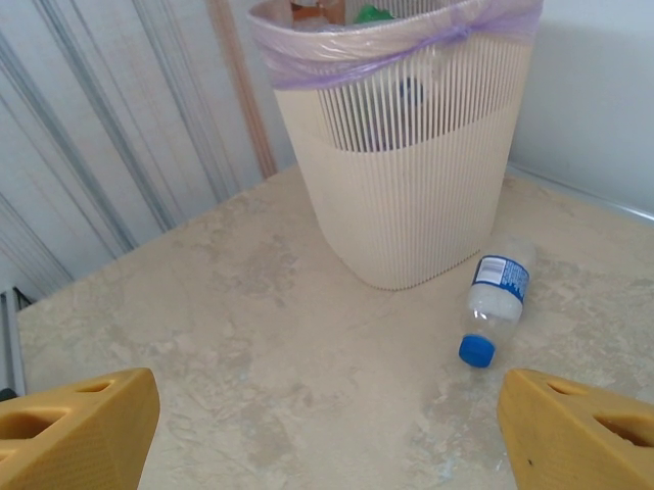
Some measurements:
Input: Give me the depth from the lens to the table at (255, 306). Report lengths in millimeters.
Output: Around 512 mm
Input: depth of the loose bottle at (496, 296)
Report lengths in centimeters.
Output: Around 39.8 cm
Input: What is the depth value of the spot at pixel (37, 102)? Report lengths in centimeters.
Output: Around 55.0 cm
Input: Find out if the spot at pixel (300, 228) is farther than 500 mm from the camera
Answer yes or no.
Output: Yes
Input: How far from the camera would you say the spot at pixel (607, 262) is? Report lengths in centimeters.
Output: Around 46.5 cm
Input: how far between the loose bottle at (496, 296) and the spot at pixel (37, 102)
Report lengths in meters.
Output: Around 0.636 m
